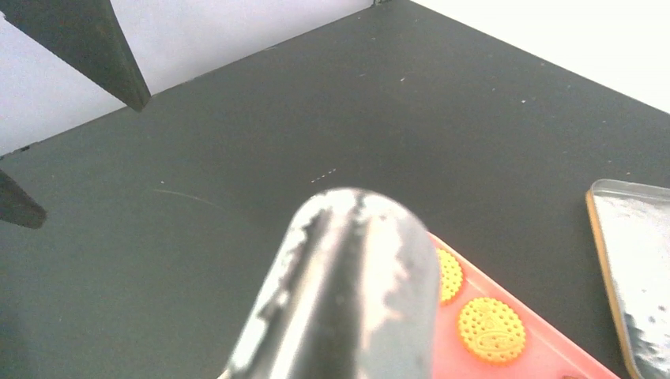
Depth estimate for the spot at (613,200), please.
32 cm
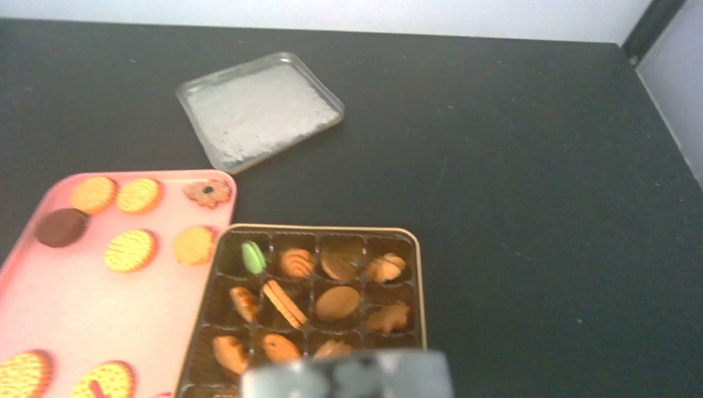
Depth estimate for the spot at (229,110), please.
49 cm
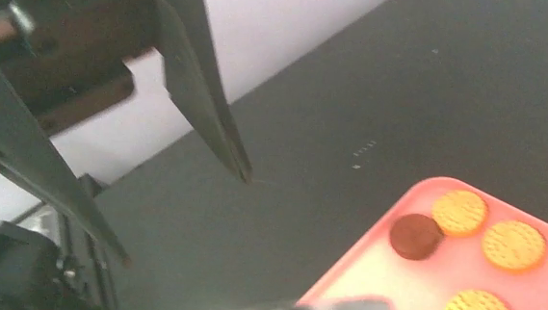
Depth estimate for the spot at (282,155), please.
55 cm
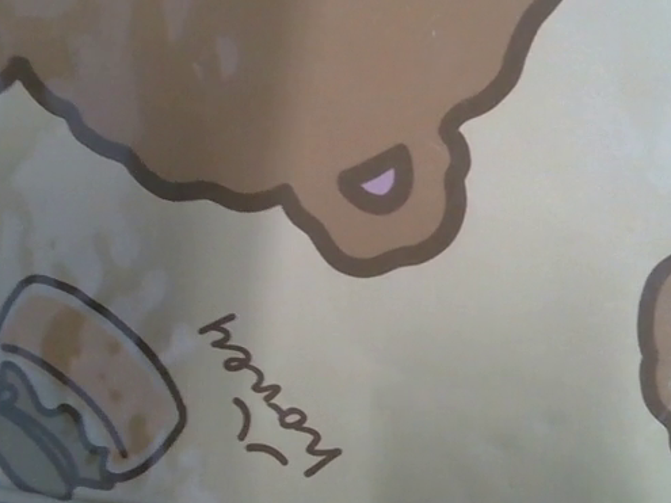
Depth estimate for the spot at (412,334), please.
7 cm
